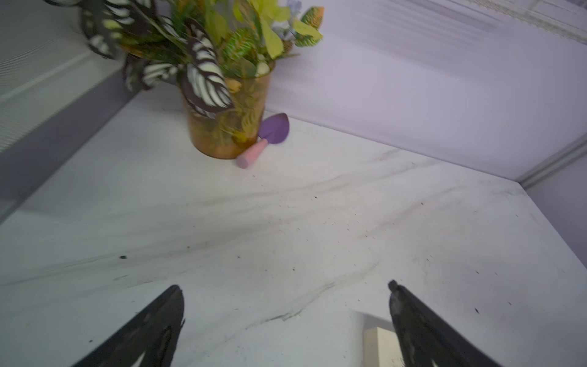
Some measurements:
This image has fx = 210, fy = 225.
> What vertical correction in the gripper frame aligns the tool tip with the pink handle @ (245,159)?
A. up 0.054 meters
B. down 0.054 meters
B
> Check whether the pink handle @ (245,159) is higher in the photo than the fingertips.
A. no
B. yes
B
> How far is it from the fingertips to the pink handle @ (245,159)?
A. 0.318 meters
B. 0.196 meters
A
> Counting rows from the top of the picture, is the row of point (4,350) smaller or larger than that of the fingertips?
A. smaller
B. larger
B
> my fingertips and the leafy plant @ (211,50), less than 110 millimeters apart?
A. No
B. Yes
A
